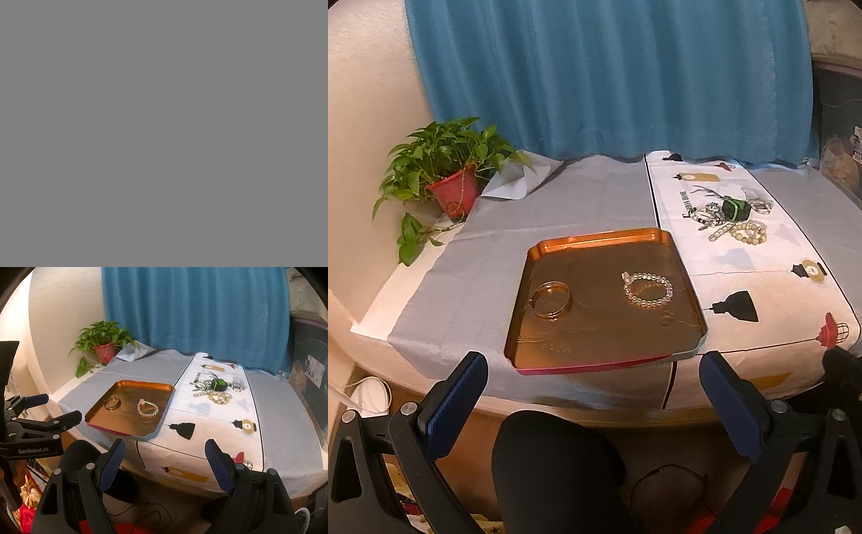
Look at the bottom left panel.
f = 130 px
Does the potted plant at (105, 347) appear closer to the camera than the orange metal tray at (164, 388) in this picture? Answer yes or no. no
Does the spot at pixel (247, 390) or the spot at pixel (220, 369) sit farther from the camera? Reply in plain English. Given the spot at pixel (247, 390) and the spot at pixel (220, 369), the farther one from the lens is the spot at pixel (220, 369).
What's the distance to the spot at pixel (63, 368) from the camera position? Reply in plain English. The spot at pixel (63, 368) lies at roughly 0.576 m from the camera.
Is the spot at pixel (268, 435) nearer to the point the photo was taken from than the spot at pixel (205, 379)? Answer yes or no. yes
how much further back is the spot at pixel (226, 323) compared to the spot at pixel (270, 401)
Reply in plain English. The additional distance from the camera to the spot at pixel (226, 323), beyond the spot at pixel (270, 401), is 0.132 m.
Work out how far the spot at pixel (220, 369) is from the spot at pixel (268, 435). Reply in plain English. The estimated distance from the spot at pixel (268, 435) to the spot at pixel (220, 369) is 0.433 m.
